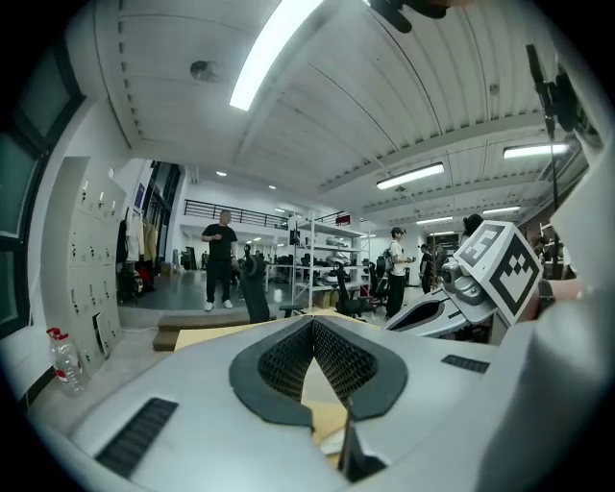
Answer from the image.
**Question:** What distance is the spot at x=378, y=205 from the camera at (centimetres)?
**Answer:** approx. 398.0 cm

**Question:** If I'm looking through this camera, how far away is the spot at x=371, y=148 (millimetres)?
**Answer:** approx. 1881 mm

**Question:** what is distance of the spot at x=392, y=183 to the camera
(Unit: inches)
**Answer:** approx. 87.0 in

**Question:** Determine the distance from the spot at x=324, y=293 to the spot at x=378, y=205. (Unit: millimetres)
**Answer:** approx. 3009 mm

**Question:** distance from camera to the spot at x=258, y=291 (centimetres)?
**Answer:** approx. 110.2 cm

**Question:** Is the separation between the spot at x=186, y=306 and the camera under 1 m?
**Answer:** no

